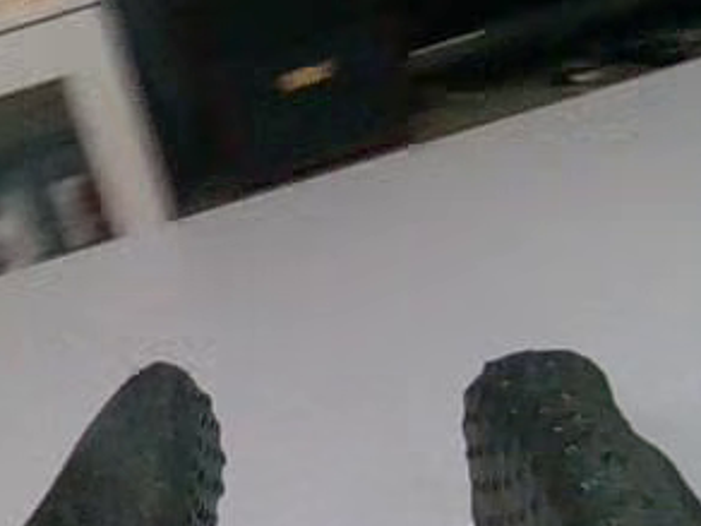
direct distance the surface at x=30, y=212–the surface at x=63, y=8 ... 0.235 metres
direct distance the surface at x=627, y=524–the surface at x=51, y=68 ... 1.010 metres
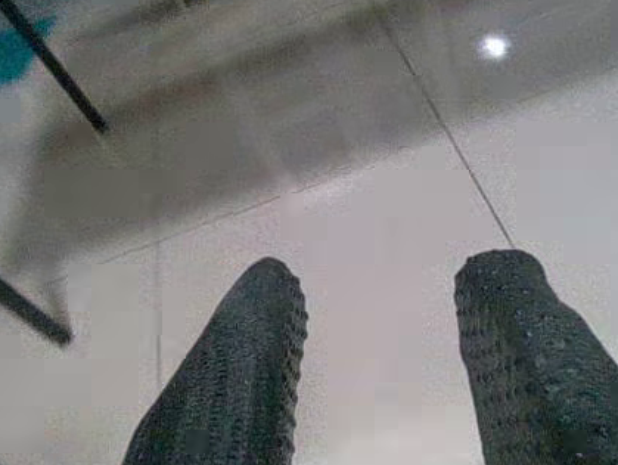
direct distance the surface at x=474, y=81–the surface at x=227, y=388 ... 1.053 metres
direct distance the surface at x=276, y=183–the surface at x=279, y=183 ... 0.006 metres
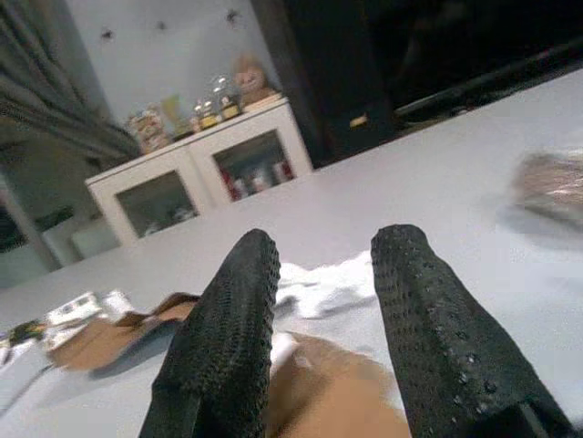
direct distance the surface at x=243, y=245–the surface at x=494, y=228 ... 0.304 metres
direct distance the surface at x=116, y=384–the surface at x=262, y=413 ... 0.307 metres
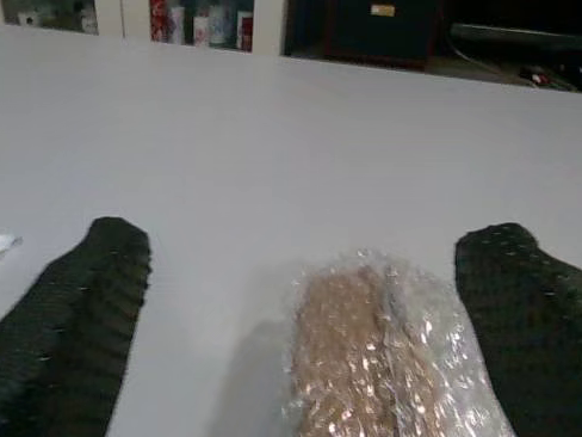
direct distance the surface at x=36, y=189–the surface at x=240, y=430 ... 0.201 metres
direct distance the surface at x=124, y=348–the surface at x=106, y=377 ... 0.009 metres
